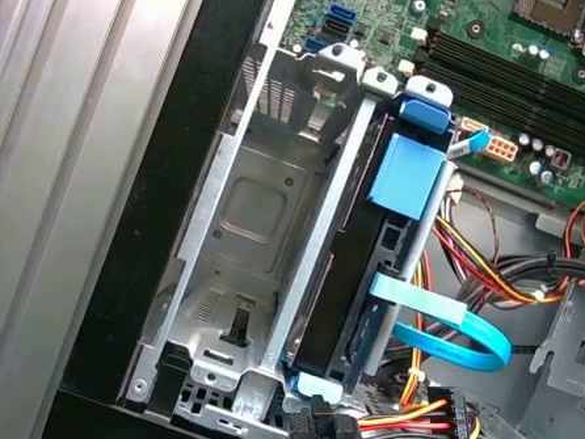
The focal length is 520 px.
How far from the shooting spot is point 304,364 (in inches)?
7.49

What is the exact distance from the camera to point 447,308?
0.179 meters

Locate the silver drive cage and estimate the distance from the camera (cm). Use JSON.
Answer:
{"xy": [243, 216], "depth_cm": 33.7}

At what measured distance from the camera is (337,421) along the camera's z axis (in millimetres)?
136

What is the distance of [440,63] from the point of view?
32.3cm

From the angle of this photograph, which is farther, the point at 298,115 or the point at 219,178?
the point at 298,115

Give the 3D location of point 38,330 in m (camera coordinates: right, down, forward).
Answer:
(-0.166, 0.073, 0.336)

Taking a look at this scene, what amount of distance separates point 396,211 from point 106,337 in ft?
0.352

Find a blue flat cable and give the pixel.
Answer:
[472,358]

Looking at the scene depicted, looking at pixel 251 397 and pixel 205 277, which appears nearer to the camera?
pixel 251 397

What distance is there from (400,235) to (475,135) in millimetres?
120

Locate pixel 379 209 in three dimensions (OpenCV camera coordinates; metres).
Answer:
(0.032, -0.004, 0.190)

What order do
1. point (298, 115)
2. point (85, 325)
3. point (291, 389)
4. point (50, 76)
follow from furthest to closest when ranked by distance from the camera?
1. point (50, 76)
2. point (298, 115)
3. point (291, 389)
4. point (85, 325)

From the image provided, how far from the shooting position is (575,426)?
289 millimetres

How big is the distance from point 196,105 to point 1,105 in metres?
0.231

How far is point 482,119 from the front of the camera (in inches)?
12.92

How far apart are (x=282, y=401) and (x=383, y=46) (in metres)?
0.230

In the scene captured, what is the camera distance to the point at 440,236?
30.1 centimetres

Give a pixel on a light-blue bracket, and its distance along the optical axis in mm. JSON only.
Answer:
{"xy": [405, 184], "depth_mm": 186}

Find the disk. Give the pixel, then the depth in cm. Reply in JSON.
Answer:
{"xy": [345, 295], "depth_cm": 19.0}

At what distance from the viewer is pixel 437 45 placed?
32.0 centimetres
